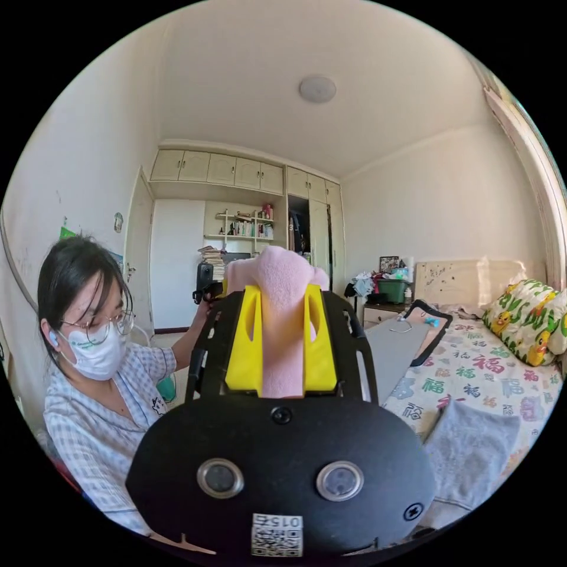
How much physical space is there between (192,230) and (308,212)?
7.609 ft

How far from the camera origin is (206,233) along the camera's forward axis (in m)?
2.96

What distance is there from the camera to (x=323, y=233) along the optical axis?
128.96 inches

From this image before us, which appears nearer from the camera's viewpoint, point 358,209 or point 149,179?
point 149,179

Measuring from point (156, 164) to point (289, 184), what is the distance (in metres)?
2.48

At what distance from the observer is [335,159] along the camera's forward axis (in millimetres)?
2718

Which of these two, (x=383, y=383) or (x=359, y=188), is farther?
(x=359, y=188)

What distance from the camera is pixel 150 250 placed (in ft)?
8.26

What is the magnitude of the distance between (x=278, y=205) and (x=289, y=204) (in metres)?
0.23

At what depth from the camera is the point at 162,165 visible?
6.245ft

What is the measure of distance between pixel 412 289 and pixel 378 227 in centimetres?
134.9

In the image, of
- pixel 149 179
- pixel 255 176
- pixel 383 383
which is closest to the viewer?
pixel 383 383

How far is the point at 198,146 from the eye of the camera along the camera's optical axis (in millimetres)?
2035

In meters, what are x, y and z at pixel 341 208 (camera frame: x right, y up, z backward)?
(1.394, 1.821, -3.474)

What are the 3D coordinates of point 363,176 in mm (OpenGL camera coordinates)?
(1774, 2388, -2889)

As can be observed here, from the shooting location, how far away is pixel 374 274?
259.3 centimetres

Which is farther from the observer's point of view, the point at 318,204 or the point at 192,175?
the point at 318,204

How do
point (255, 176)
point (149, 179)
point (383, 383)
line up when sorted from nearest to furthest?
point (383, 383) < point (149, 179) < point (255, 176)

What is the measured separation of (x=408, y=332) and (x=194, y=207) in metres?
3.82

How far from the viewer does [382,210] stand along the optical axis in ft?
8.77

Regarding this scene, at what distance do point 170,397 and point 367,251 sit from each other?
3775 mm

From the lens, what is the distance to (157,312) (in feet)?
8.67

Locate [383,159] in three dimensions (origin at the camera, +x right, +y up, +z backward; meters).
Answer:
(2.060, 2.561, -2.400)
